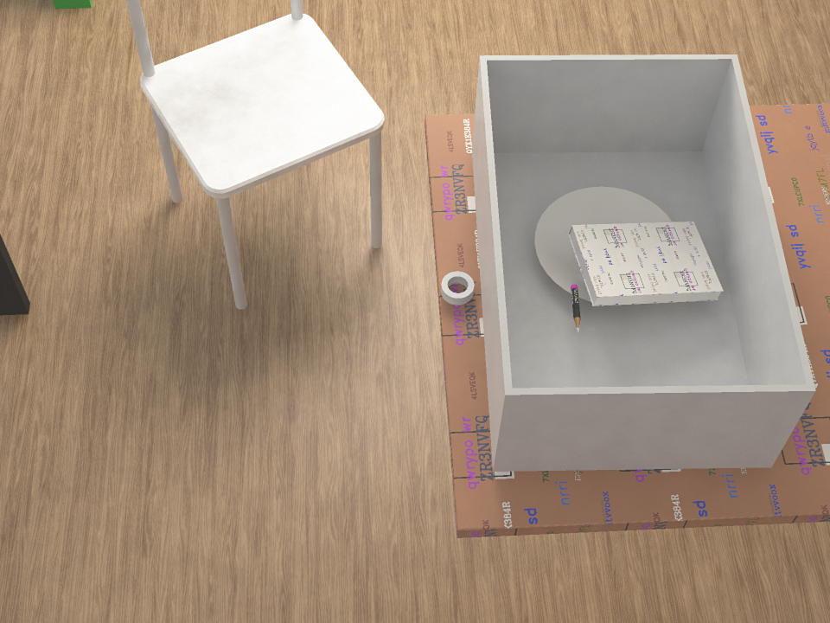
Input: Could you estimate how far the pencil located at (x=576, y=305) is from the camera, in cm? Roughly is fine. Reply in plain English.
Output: I'd say 187 centimeters.
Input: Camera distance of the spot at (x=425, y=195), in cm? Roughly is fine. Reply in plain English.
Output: I'd estimate 324 centimeters.
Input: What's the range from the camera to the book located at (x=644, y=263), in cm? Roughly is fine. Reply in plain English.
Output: Roughly 189 centimeters.
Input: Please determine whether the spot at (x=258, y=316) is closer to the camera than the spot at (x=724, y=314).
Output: no
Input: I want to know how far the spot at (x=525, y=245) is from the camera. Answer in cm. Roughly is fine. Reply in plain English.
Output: The depth is 198 centimeters.
